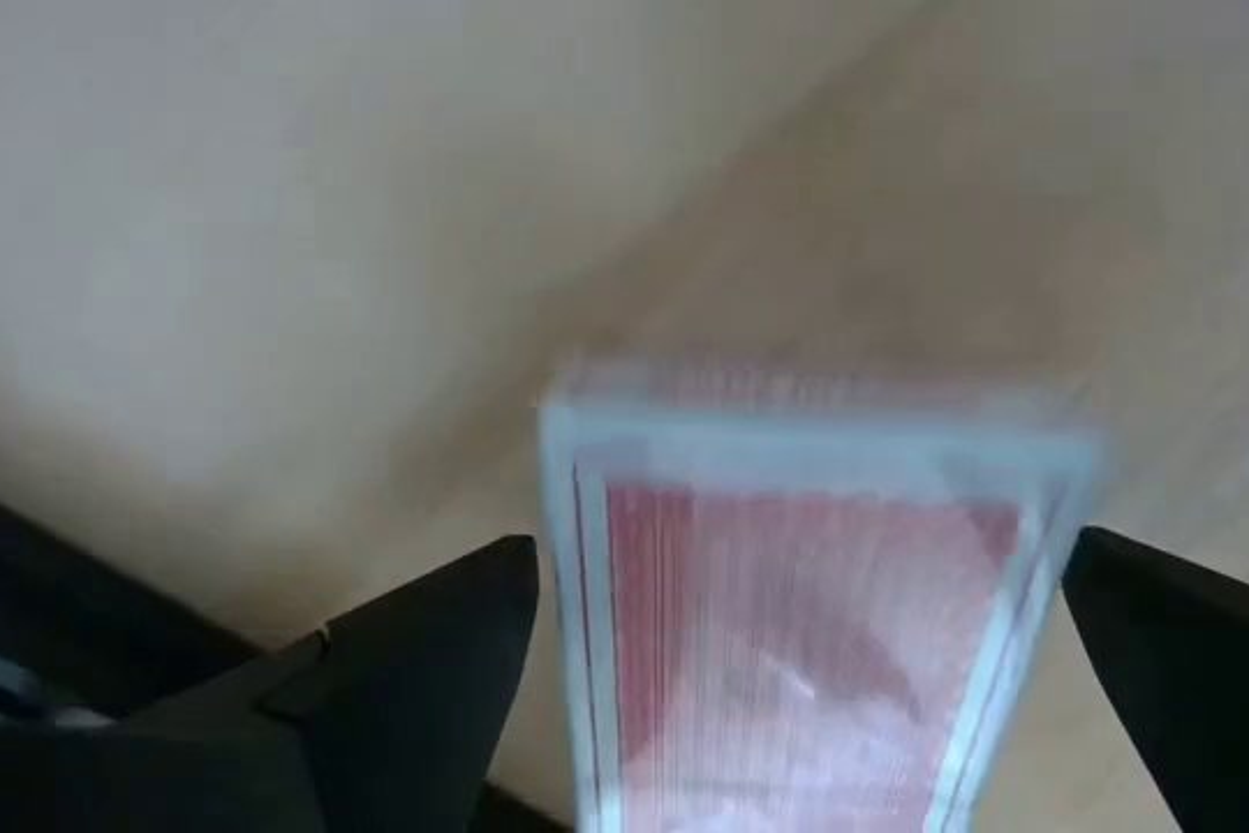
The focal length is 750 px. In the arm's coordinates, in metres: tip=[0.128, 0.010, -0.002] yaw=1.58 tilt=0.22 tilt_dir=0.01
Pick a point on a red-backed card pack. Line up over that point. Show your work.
Red-backed card pack: at (817, 521)
Where the gripper would land: (796, 555)
Offset right in the picture ~ 0.002 m
Offset up in the picture ~ 0.011 m
Picture right, in the arm's axes = (cos(yaw), sin(yaw)) = (cos(1.58), sin(1.58)) = (-0.009, 1.000)
Picture up, in the arm's axes = (-sin(yaw), cos(yaw)) = (-1.000, -0.009)
Move = offset right * picture right + offset up * picture up = 0.002 * (-0.009, 1.000) + 0.011 * (-1.000, -0.009) = (-0.011, 0.002) m
Target = tip + move = (0.128, 0.010) + (-0.011, 0.002) = (0.117, 0.012) m
Distance to move = sqrt((-0.011)**2 + 0.002**2) = 0.011 m
Already lined up (within 0.02 m)? 0.011 < 0.02, so yes
